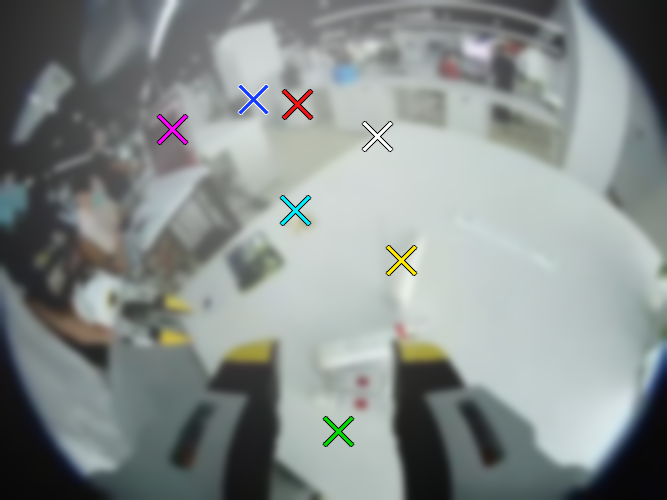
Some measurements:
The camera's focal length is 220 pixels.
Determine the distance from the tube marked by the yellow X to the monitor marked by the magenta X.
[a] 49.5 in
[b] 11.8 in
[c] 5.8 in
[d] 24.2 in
d
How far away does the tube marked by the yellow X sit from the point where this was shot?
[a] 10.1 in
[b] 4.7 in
a
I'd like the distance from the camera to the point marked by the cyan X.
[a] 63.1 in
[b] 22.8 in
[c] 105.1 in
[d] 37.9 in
b
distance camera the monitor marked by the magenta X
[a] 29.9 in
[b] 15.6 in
b
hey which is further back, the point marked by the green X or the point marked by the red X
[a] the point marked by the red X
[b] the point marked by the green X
a
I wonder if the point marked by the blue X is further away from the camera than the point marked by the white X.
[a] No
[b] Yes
b
